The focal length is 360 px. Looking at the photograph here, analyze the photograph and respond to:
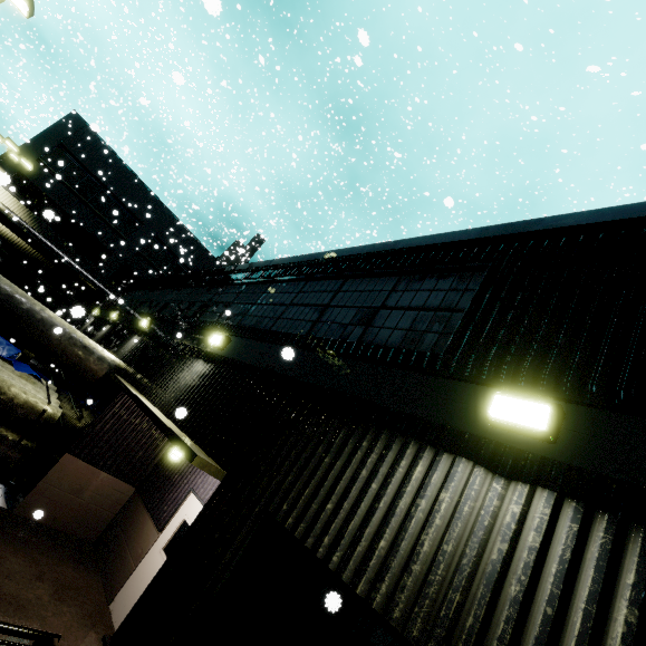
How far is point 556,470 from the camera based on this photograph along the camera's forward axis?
2.49m

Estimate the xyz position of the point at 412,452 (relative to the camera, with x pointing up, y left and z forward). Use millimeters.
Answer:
(-1174, -808, 3219)

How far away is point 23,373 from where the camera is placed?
1214 centimetres

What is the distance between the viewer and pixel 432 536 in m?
2.65

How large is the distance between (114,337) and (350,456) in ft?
44.6

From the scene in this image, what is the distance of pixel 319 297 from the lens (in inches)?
261

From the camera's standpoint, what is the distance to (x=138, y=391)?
8399 mm

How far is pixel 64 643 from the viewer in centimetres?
555

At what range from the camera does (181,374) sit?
759 centimetres

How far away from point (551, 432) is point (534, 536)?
707 millimetres

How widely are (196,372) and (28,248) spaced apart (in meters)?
24.4

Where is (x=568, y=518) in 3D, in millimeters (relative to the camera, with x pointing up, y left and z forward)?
(-1250, -1569, 2268)

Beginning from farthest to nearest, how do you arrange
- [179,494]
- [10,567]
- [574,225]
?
[179,494], [10,567], [574,225]

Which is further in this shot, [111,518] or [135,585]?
[111,518]

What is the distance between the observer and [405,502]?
9.65 feet

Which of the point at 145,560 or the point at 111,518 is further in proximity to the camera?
the point at 111,518

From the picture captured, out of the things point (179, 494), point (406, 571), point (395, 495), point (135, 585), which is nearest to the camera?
point (406, 571)

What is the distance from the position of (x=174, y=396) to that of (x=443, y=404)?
18.1 feet

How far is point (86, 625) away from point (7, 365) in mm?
8578

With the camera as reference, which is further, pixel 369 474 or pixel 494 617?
pixel 369 474

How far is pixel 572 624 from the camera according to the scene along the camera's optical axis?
6.38 ft

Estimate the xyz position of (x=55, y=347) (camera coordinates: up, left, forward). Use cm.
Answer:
(-65, 699, 929)

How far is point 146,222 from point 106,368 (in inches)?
852
